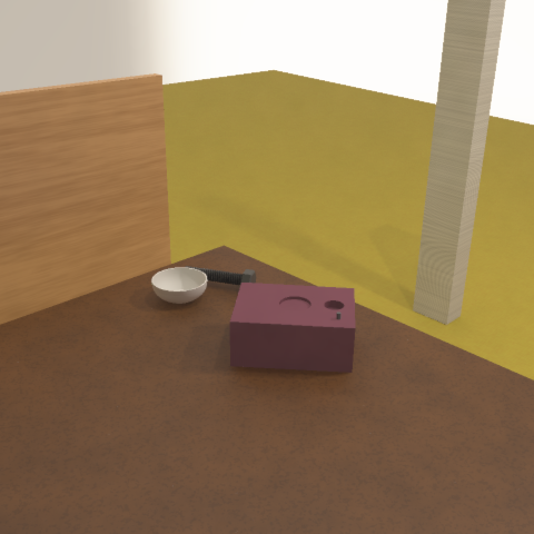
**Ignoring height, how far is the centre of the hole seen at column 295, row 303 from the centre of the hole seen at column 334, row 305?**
53 millimeters

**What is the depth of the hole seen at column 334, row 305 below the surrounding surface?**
11 millimeters

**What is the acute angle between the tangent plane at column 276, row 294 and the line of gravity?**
89 deg

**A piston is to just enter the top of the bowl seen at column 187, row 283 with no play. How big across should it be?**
80 millimeters

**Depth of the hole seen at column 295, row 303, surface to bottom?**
5 millimeters

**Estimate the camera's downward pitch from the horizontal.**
25 deg

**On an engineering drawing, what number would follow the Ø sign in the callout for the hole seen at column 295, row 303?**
43 millimeters

